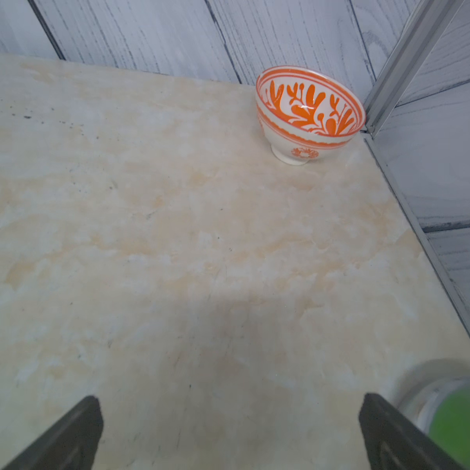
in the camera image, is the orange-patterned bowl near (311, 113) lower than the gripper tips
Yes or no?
No.
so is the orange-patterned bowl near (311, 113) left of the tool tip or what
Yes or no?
no
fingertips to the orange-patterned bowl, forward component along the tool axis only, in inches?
Projected onto the approach axis, the distance from the fingertips to the orange-patterned bowl comes to 11.1 in.
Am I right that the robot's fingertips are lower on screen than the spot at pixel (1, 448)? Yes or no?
No.
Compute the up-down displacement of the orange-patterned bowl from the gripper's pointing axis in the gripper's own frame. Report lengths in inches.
The tool-frame vertical offset from the gripper line to the orange-patterned bowl comes out to 3.1 in up.
